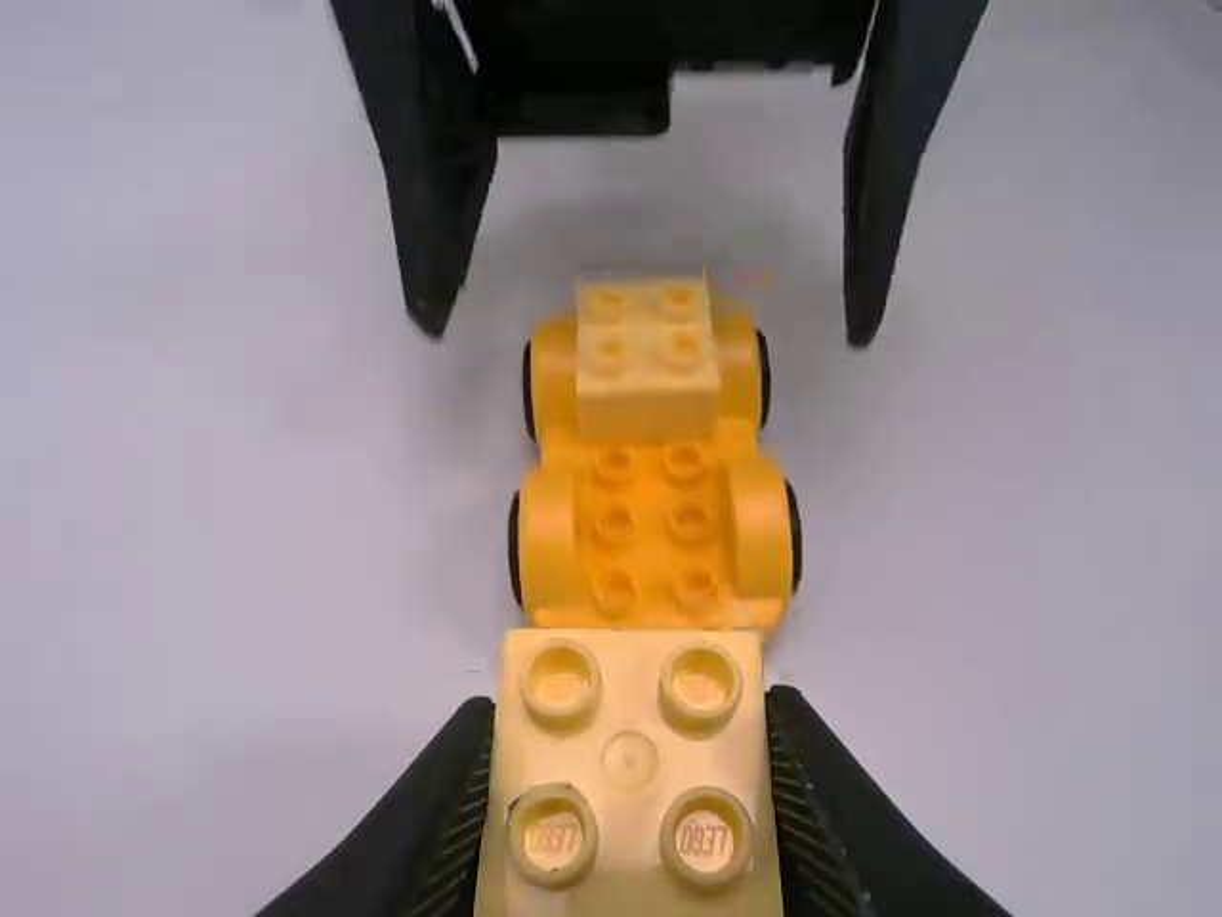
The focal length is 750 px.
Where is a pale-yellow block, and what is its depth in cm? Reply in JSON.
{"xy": [646, 344], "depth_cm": 16.9}
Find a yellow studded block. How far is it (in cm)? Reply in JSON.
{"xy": [631, 797], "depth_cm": 8.2}
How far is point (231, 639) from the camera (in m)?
0.17
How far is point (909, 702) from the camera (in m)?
0.16
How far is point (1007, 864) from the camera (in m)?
0.14
